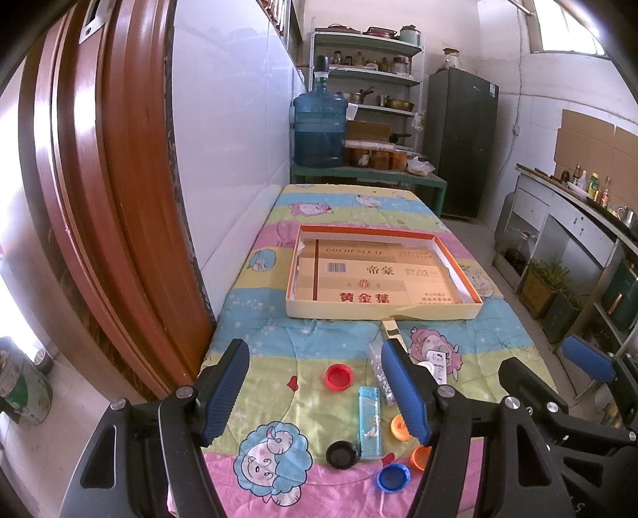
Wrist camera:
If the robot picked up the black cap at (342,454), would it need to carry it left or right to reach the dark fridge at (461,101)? right
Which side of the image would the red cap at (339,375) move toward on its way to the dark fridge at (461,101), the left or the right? right
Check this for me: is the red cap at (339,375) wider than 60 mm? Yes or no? no
